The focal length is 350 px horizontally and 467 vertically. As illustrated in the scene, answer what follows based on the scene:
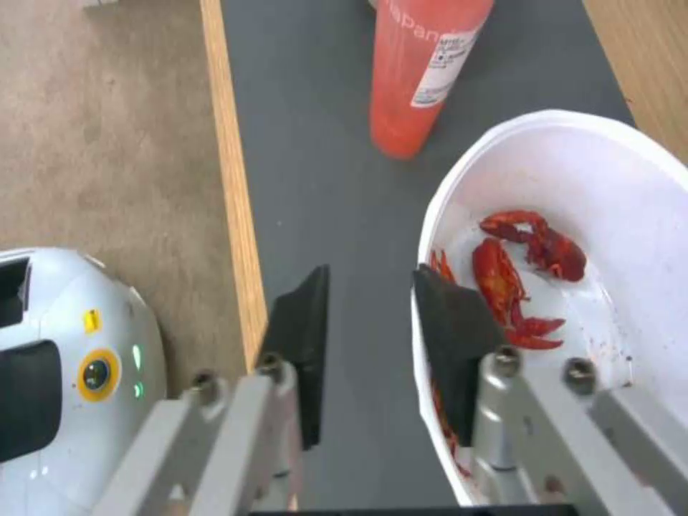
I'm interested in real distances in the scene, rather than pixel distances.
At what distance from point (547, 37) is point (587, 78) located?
5.4 cm

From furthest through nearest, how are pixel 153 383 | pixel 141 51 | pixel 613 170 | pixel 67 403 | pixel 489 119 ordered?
pixel 141 51 → pixel 153 383 → pixel 67 403 → pixel 489 119 → pixel 613 170

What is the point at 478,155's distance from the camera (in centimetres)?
23.6

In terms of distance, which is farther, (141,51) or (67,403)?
(141,51)

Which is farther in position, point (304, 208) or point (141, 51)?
point (141, 51)

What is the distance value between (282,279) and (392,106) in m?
0.14

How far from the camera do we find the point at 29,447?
706 millimetres

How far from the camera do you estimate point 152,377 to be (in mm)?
864

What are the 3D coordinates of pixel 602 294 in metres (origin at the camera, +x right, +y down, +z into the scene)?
(0.224, 0.025, 0.300)

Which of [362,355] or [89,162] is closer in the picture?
[362,355]

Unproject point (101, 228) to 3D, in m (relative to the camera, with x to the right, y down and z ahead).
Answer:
(-0.782, -0.068, 1.110)

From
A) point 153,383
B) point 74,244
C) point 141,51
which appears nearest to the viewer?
point 153,383

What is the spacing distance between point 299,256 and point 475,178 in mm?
151

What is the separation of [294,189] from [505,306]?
19.5 centimetres

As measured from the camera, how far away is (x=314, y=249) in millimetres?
307

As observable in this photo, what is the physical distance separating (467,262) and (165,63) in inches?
52.17

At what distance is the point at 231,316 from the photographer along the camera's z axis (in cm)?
108.1

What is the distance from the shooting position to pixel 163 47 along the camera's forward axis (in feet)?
4.17

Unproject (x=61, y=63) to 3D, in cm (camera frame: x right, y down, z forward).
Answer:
(-100.5, -51.6, 122.5)

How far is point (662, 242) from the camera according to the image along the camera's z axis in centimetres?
26.0

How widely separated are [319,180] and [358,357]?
0.411 feet

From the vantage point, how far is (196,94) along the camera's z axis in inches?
48.72

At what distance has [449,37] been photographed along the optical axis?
20.6 centimetres
